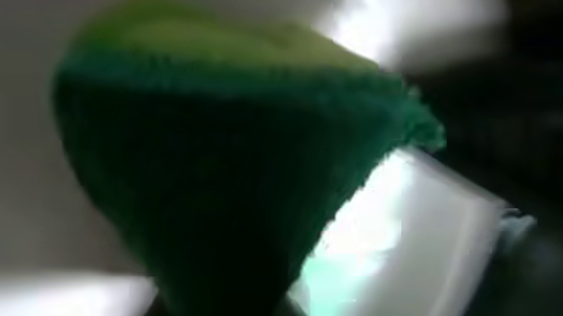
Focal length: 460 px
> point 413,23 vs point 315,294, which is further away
Point 315,294
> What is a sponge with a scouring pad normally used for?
Scrubbing dishes and surfaces
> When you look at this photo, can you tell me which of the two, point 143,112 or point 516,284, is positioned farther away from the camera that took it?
Point 516,284
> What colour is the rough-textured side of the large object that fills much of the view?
The rough-textured side is dark green.
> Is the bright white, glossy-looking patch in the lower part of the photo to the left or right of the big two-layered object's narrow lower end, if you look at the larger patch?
The larger bright white patch is to the right of the object's narrow lower end.
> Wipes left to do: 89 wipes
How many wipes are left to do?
There are 89 wipes left to do.
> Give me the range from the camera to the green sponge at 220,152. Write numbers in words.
Seven centimetres
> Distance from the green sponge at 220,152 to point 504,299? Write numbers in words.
Sixteen centimetres
